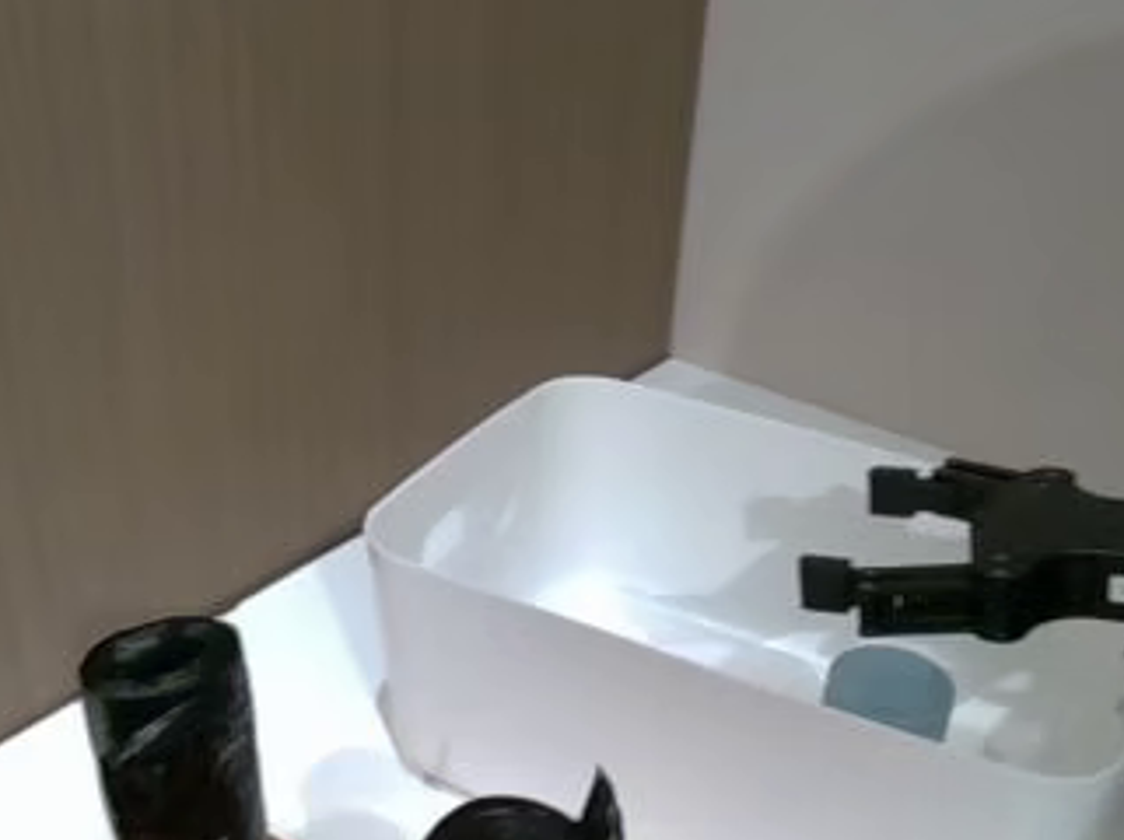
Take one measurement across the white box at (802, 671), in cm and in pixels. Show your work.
Physical size ≈ 29.1 cm
Edges: (376, 505), (1107, 790)
Size in the image = √((1107 - 376)² + (790 - 505)²) = 785 px
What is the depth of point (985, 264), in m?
0.81
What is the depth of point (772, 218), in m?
0.88
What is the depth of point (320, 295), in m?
0.67
